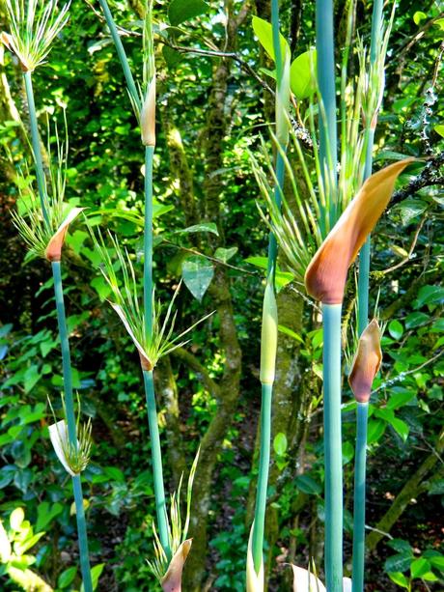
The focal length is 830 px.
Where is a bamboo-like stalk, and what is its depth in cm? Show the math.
Location: (71, 426)
Endpoints: (54, 261), (89, 591)
Span in the image = sqrt((89 - 54)^2 + (591 - 261)^2) = 332 px
Real span ≈ 23.0 cm
Depth = focal length * real span / span in the image = 830 * 23.0 / 332 = 57.5 cm
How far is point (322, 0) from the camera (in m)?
0.375
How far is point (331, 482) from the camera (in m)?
0.399
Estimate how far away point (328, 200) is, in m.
0.391
